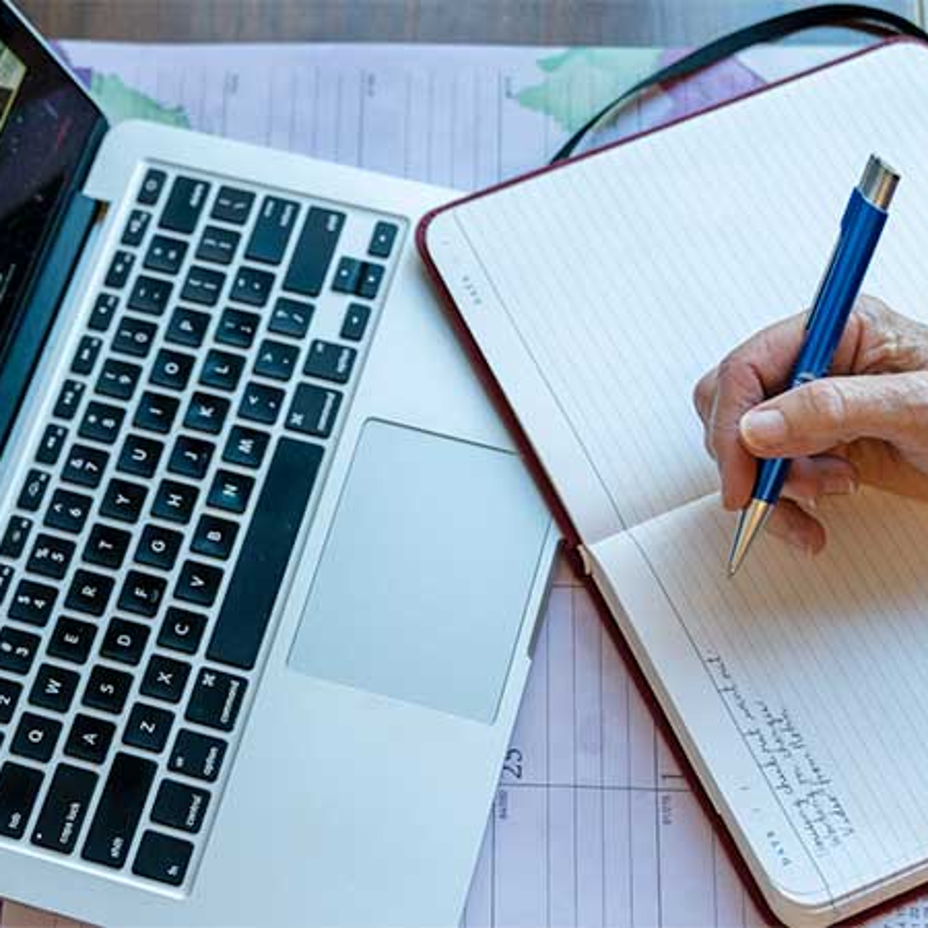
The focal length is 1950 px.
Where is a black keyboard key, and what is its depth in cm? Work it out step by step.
Position in the image: (264, 553)
Endpoints: (227, 663), (304, 442)
Span in the image = √((304 - 227)² + (663 - 442)²) = 234 px
True span ≈ 8.6 cm
Distance = focal length × true span / span in the image = 1950 × 8.6 / 234 = 71.7 cm
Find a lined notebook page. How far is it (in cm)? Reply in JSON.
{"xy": [757, 256], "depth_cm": 75.0}
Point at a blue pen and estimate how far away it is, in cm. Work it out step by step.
Position in the image: (823, 324)
Endpoints: (733, 576), (885, 163)
Span in the image = √((885 - 733)² + (576 - 163)²) = 440 px
True span ≈ 15.0 cm
Distance = focal length × true span / span in the image = 1950 × 15.0 / 440 = 66.5 cm
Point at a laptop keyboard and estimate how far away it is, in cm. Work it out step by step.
Position in the image: (153, 526)
Endpoints: (36, 848), (277, 192)
Span in the image = √((277 - 36)² + (848 - 192)²) = 699 px
True span ≈ 25.9 cm
Distance = focal length × true span / span in the image = 1950 × 25.9 / 699 = 72.3 cm
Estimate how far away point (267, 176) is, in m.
0.779
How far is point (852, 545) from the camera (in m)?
0.703
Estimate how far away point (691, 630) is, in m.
0.697
